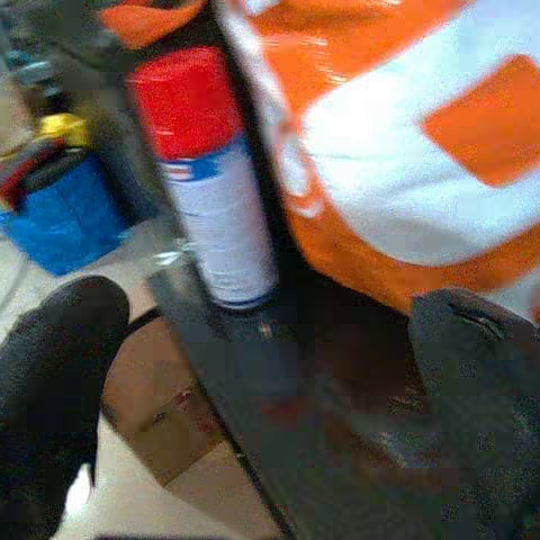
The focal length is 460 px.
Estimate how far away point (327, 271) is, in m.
0.354
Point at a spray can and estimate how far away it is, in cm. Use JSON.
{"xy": [181, 90], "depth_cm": 26.8}
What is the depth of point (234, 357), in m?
0.363
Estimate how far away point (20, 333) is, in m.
0.073
